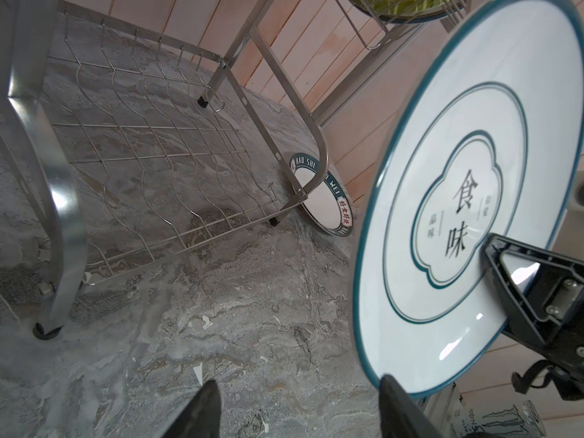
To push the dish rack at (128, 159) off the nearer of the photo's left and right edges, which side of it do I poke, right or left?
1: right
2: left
1

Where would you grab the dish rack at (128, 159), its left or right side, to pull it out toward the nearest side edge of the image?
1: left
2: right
1

